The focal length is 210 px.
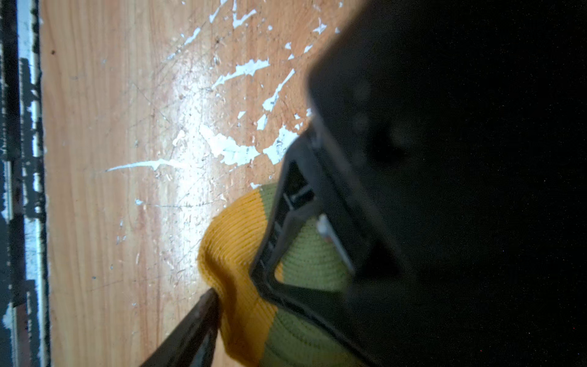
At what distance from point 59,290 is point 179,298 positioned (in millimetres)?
74

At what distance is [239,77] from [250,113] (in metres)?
0.021

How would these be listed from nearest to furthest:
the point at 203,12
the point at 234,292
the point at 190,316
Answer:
the point at 190,316 < the point at 234,292 < the point at 203,12

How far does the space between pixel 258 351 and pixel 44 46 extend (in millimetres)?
200

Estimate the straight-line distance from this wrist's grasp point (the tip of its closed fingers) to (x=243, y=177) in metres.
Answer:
0.066

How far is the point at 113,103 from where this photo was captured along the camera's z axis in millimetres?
125

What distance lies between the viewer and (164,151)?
127 mm

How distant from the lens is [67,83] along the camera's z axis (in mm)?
124

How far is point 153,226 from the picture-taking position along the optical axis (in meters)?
0.128

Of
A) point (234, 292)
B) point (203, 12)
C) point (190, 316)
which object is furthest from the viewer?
point (203, 12)

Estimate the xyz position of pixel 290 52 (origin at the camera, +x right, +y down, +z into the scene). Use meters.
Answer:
(0.002, -0.072, 0.127)

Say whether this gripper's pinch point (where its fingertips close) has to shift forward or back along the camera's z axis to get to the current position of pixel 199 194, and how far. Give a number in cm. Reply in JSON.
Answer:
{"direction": "forward", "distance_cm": 3.4}

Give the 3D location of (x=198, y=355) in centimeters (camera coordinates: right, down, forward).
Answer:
(-3.1, 5.9, 7.2)

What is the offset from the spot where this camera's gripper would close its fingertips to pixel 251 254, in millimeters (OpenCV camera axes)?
(-15, -17, 2)

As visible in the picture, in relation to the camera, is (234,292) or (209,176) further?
(209,176)

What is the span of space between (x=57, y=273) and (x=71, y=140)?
0.256 ft

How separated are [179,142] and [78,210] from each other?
0.074 metres

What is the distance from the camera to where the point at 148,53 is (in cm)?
12.4

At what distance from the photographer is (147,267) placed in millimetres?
129

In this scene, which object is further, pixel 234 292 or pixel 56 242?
pixel 56 242

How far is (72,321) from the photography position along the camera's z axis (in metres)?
0.129

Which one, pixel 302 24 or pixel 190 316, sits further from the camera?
pixel 302 24

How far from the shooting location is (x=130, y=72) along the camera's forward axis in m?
0.124

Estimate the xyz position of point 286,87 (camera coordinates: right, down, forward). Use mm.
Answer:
(0, -52, 127)

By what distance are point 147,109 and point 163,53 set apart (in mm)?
33

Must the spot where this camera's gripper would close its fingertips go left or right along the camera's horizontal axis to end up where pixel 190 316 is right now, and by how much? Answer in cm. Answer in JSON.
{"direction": "left", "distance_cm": 3.3}

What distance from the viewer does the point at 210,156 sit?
0.127 meters
